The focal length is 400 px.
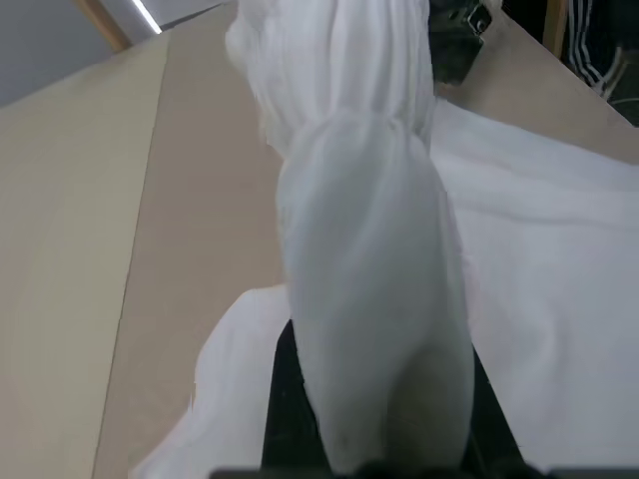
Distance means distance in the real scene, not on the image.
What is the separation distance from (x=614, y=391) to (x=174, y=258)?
0.29 metres

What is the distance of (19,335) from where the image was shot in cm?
34.2

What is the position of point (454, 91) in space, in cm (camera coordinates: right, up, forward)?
(10.6, 11.5, 30.1)

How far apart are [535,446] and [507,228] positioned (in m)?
0.11

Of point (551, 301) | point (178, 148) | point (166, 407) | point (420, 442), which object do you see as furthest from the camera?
point (178, 148)

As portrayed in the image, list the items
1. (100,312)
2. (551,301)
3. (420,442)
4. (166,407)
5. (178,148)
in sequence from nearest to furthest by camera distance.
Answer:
(420,442) < (551,301) < (166,407) < (100,312) < (178,148)

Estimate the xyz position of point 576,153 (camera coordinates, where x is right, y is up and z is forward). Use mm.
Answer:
(147, 49, 220)

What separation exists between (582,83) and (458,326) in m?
0.28

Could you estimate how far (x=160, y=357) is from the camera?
0.869ft

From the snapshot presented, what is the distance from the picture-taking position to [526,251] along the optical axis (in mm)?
206

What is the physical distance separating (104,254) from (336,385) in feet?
1.16

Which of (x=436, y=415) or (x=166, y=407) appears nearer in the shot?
(x=436, y=415)

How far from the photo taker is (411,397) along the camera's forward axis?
64mm

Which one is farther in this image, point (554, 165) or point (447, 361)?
point (554, 165)

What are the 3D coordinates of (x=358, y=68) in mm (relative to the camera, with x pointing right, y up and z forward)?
(8, 34, 78)

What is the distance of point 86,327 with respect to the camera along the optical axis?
1.027 ft

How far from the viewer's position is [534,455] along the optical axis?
160mm

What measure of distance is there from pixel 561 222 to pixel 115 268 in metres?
0.34

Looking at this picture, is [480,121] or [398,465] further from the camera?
[480,121]

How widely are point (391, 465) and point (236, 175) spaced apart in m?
0.31

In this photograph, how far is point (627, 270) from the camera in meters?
0.19

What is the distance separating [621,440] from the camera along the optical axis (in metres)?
0.15

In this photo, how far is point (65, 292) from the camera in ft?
1.15
